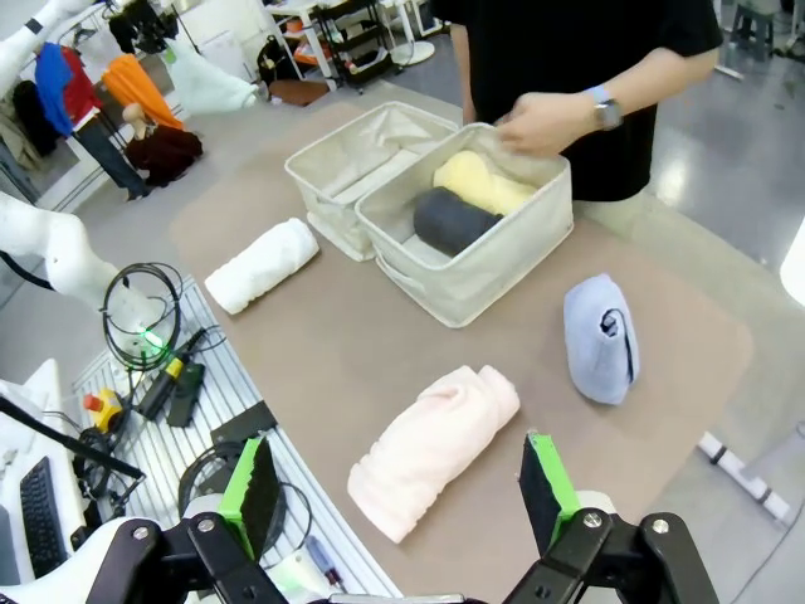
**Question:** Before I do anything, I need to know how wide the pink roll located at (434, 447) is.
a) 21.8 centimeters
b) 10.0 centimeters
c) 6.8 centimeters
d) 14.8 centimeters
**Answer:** b) 10.0 centimeters

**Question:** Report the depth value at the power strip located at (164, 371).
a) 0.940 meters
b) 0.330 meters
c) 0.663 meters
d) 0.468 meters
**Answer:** a) 0.940 meters

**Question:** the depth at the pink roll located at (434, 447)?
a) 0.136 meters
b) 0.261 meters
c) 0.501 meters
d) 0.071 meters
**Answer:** c) 0.501 meters

